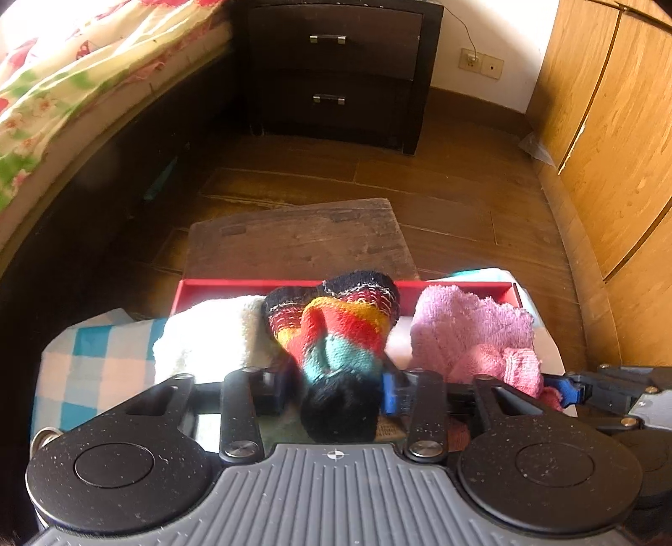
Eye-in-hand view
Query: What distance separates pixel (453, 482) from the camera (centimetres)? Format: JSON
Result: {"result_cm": 5.0}
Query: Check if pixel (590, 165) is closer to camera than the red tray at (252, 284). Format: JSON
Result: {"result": false}
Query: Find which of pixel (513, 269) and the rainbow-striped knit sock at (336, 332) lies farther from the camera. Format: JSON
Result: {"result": "pixel (513, 269)"}
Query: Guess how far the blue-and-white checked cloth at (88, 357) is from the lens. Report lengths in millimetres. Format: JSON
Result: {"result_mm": 256}
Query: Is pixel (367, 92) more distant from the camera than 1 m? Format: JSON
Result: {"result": false}
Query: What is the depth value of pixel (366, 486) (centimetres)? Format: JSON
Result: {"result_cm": 5.1}
